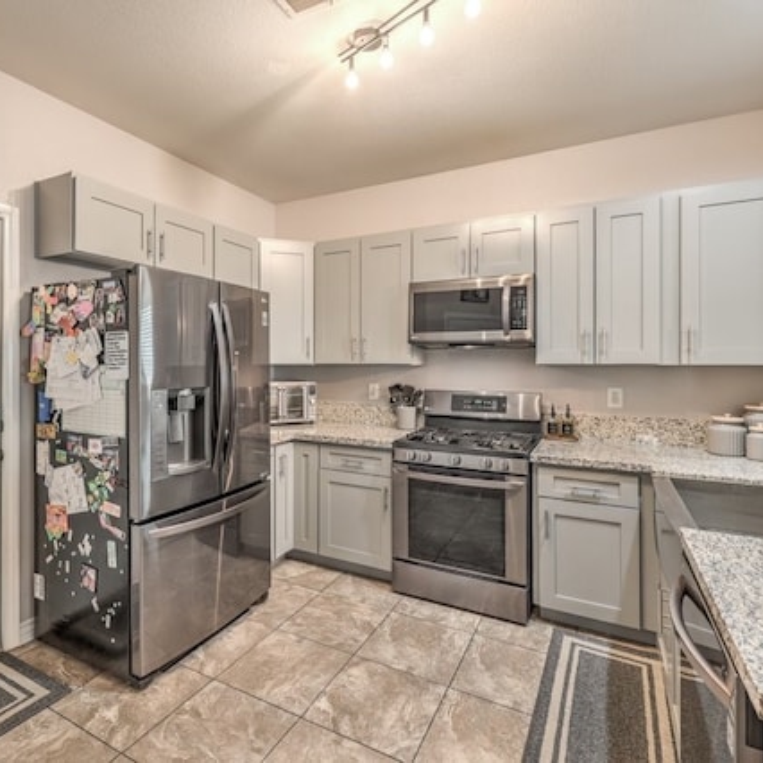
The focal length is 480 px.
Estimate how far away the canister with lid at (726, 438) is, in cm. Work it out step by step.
Endpoints: (726, 414), (726, 456)
Actual size ≈ 20.6 cm
Apparent size = 456 − 414 = 42 px
Distance from the camera = focal length × actual size ÷ apparent size = 480 × 20.6 ÷ 42 = 235.4 cm
